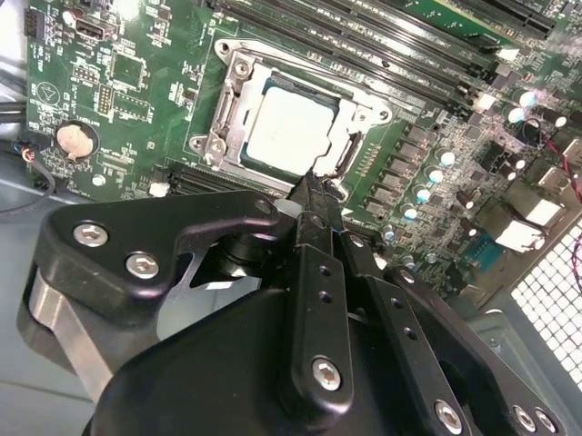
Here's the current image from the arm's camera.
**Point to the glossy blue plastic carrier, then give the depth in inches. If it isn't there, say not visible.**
not visible

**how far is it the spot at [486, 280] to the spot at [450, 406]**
That's roughly 8 in.

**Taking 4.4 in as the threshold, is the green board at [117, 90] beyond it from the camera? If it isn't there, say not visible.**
yes

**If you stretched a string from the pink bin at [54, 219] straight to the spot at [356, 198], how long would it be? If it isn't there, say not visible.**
not visible

